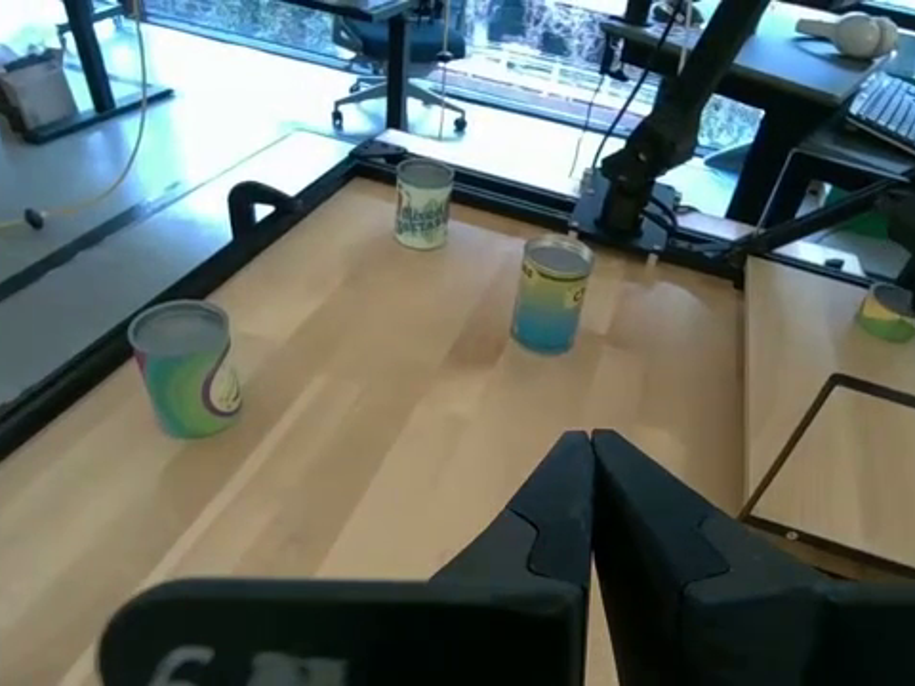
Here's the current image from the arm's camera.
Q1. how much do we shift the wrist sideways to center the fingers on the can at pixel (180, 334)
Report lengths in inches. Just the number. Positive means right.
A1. -10.3

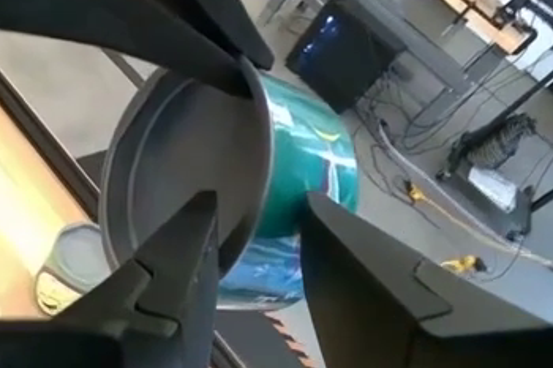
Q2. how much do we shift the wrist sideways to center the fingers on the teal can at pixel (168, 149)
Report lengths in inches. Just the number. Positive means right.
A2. -0.8

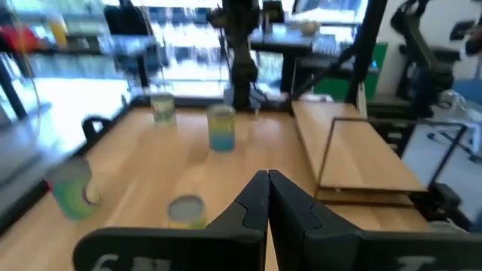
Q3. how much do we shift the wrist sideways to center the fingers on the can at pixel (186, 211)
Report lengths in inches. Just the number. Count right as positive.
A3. -4.1

